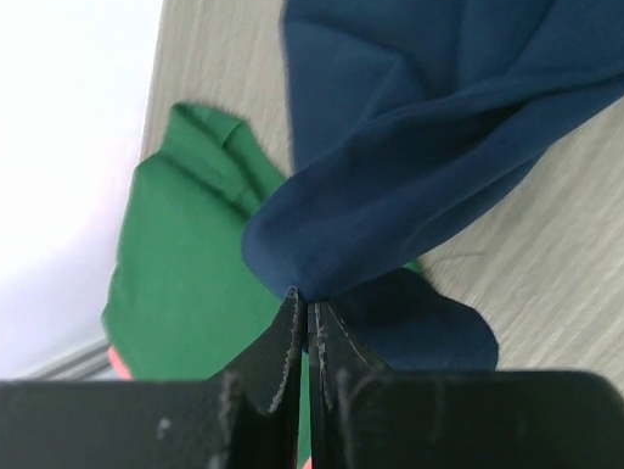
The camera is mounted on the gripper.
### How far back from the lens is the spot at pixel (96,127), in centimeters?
41 cm

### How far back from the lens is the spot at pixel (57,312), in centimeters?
51 cm

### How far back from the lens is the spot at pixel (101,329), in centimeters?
58 cm

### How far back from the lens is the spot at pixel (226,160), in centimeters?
36 cm

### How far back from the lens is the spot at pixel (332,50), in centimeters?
28 cm

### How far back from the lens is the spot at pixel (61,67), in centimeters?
35 cm

